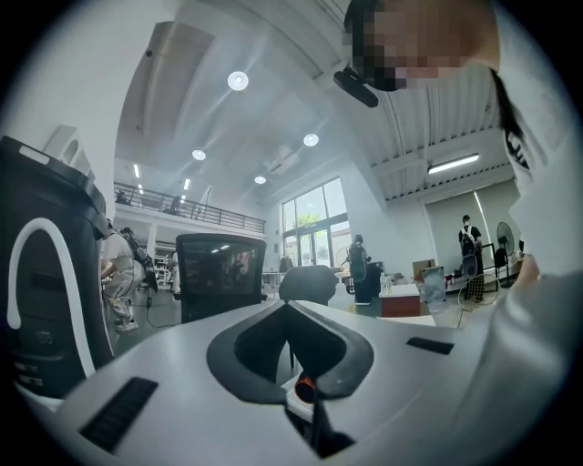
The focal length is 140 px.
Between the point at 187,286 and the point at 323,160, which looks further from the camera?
the point at 323,160

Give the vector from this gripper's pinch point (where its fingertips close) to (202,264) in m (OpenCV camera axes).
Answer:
(-0.458, 0.112, 0.519)

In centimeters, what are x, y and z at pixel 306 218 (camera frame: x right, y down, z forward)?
(75.7, -61.8, 617.2)

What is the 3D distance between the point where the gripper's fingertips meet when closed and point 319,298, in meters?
0.779

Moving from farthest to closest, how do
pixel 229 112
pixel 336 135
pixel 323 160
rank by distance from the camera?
pixel 323 160 > pixel 229 112 > pixel 336 135

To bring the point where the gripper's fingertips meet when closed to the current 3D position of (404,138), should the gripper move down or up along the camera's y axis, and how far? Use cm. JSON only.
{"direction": "up", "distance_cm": 154.3}

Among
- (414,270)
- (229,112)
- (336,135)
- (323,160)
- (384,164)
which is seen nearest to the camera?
(336,135)

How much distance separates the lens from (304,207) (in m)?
6.351

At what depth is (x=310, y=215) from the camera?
6.047 meters

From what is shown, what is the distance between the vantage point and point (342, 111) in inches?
49.62

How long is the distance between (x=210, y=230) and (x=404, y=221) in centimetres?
697.3

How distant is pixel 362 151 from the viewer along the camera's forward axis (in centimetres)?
179.4

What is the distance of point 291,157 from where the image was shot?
5035 mm

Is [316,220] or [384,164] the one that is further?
[316,220]

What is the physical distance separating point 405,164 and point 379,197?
1214 mm

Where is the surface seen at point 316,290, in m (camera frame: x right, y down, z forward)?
(0.163, 0.359, 0.793)

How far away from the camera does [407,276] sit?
117.36 inches

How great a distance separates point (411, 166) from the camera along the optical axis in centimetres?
205.8

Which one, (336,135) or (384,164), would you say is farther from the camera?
(384,164)

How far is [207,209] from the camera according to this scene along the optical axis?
5.699 m

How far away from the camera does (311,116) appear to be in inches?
130.29

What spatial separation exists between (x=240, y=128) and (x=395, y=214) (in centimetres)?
560.5

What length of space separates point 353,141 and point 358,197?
317.7 cm

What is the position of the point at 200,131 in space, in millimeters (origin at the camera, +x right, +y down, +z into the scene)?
(-3159, -3596, 3695)

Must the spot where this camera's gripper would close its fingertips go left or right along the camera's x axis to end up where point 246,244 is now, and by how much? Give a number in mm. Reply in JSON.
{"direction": "left", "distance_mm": 238}

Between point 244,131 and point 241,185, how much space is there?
3.101 metres

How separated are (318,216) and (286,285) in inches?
203.45
